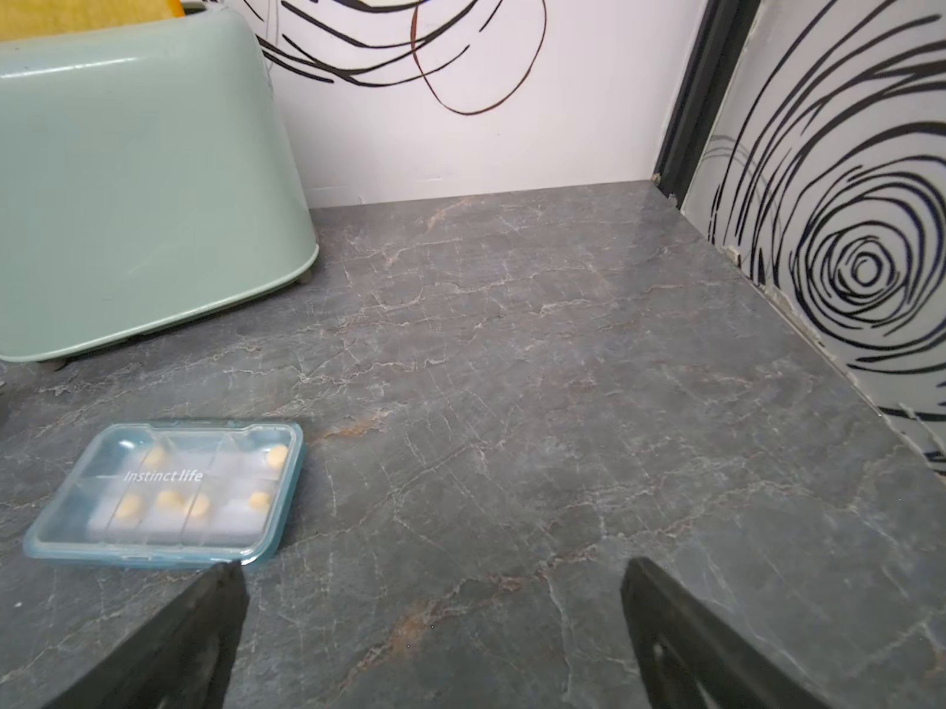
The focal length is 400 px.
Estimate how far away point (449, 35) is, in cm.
36.9
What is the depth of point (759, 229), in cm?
34.2
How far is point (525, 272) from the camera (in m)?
0.325
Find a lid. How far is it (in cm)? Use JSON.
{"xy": [177, 493], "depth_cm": 19.0}
